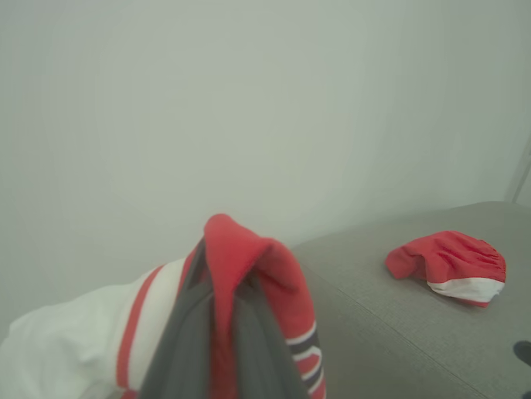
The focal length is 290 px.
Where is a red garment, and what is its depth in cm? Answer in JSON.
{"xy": [454, 266], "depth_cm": 46.7}
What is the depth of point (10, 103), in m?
0.452
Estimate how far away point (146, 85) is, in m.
0.535
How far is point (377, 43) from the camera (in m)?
0.711
